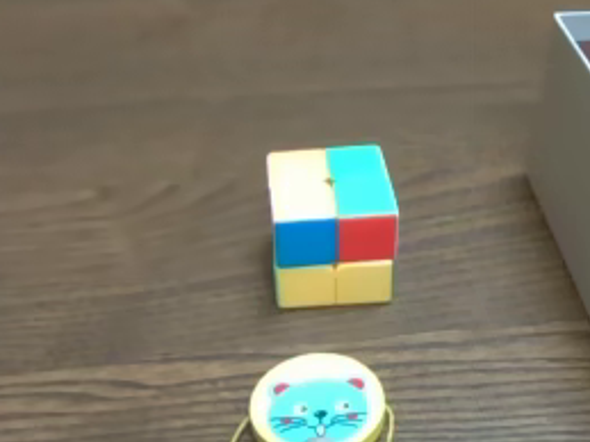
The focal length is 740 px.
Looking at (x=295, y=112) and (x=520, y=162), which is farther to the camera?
(x=295, y=112)

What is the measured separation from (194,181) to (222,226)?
42mm

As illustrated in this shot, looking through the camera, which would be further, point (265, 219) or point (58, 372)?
point (265, 219)

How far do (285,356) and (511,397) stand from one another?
92mm

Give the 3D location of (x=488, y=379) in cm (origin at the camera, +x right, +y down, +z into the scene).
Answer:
(7.7, 6.3, 28.6)

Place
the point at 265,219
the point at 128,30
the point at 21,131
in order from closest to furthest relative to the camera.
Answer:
the point at 265,219, the point at 21,131, the point at 128,30

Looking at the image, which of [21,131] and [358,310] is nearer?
[358,310]

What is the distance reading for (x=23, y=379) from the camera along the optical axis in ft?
0.996

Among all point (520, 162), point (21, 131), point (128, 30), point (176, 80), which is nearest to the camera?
point (520, 162)

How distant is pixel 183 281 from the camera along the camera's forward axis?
1.119 ft

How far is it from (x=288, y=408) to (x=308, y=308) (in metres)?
0.062

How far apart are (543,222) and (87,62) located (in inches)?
12.32

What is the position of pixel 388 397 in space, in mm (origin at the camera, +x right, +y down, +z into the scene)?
(37, 69, 283)

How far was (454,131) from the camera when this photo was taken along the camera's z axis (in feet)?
1.396

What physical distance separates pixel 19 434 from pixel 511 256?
21.9 cm

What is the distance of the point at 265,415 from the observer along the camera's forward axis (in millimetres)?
269

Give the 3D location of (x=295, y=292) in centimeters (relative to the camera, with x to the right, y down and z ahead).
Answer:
(0.1, 3.1, 31.5)

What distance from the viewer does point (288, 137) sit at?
0.427 metres

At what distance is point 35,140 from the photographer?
438mm

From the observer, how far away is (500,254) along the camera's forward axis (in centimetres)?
34.1

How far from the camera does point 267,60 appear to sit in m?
0.501

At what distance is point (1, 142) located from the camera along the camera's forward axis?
43.8 cm

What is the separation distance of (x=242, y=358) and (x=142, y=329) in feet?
0.153
